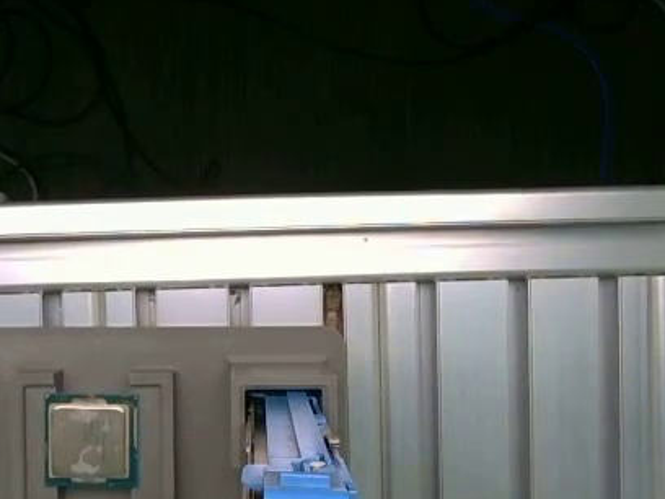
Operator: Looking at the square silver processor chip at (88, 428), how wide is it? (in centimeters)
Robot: 3.3
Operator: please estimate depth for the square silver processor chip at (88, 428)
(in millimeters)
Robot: 256
